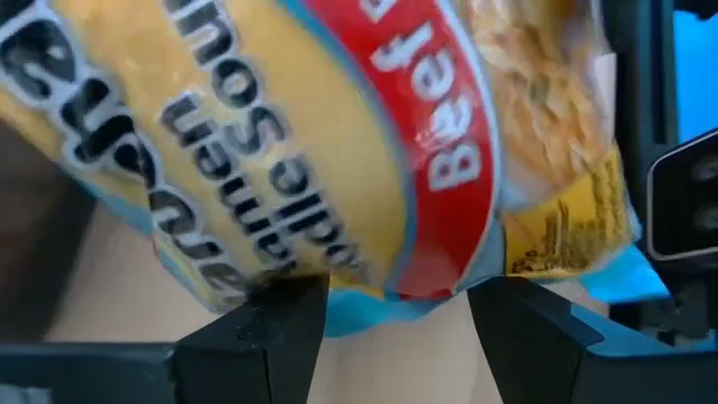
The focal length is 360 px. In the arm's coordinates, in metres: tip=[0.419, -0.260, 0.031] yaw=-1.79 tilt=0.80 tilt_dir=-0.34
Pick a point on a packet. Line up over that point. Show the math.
Packet: at (303, 134)
Spot straight below the gripper: (395, 269)
Error right in the image ≈ -0.026 m
Error up in the image ≈ 0.013 m
Image right, in the arm's axes = (cos(yaw), sin(yaw)) = (cos(-1.79), sin(-1.79)) = (-0.217, -0.976)
Image up, in the arm's axes = (-sin(yaw), cos(yaw)) = (0.976, -0.217)
Move = error right · image right + error up · image up = -0.026 · (-0.217, -0.976) + 0.013 · (0.976, -0.217) = (0.018, 0.023) m
Goal = tip + move = (0.419, -0.260) + (0.018, 0.023) = (0.437, -0.237) m
Distance to move = √(0.018² + 0.023²) = 0.029 m
Lined up before the move (within 0.02 m)? 0.029 ≥ 0.02, so no
